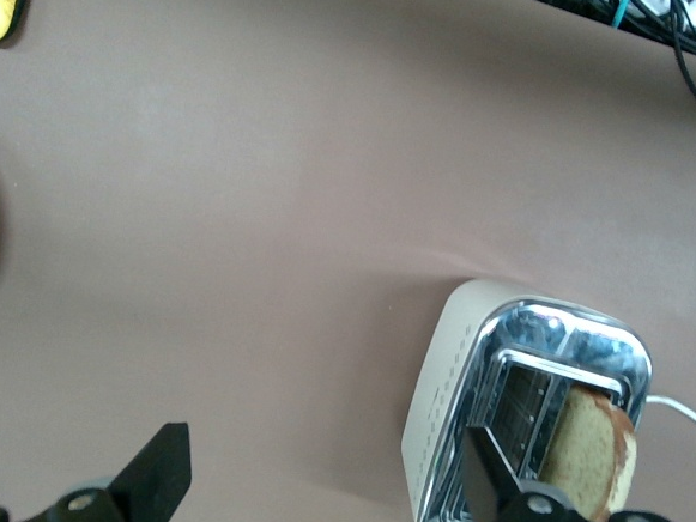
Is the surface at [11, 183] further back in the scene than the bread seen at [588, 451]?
yes

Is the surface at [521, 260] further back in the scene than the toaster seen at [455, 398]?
yes

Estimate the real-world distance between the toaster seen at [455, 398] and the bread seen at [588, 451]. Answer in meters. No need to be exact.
~0.11 meters

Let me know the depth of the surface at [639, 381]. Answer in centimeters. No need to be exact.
~37 centimeters

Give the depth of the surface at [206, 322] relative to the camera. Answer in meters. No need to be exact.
~0.56 meters

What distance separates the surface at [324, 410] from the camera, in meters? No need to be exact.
~0.56 meters

